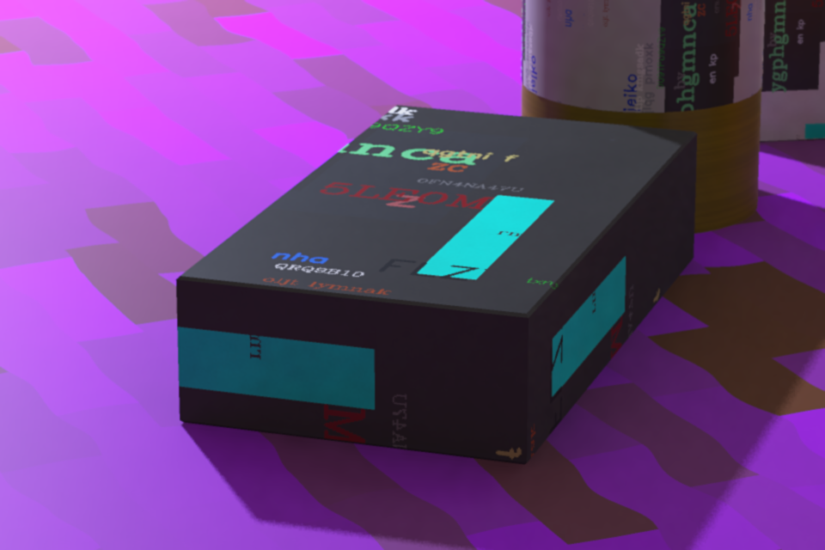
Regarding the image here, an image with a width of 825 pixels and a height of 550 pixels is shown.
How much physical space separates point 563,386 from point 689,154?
0.447ft

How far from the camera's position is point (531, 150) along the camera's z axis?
37.22 inches

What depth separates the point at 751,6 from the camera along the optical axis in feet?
3.261

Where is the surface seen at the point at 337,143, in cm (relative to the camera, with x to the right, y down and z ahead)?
(-2.6, -4.5, 109.9)

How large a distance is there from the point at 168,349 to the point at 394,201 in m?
0.076

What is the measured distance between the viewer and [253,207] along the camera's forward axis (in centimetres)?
103.0

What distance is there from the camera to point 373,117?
1130 millimetres

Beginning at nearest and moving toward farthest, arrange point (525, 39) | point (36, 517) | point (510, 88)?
1. point (36, 517)
2. point (525, 39)
3. point (510, 88)

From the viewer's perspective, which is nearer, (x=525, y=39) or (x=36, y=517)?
(x=36, y=517)

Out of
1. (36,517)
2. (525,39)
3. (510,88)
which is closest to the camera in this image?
(36,517)

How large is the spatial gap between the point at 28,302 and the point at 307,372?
0.139 meters

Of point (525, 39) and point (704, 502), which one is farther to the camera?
point (525, 39)

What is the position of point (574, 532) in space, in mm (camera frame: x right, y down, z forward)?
(39, 62, 780)

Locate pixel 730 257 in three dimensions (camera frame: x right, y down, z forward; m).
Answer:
(0.096, -0.005, 0.981)

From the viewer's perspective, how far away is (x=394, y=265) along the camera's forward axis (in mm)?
844

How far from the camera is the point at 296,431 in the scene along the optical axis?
839 mm

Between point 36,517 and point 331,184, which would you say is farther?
point 331,184

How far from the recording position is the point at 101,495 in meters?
0.802

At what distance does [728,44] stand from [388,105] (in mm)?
188

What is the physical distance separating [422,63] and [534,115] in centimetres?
19.5

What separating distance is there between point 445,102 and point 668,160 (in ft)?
0.729

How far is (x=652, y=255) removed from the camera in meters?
0.927

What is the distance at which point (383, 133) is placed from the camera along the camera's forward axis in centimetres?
96.3
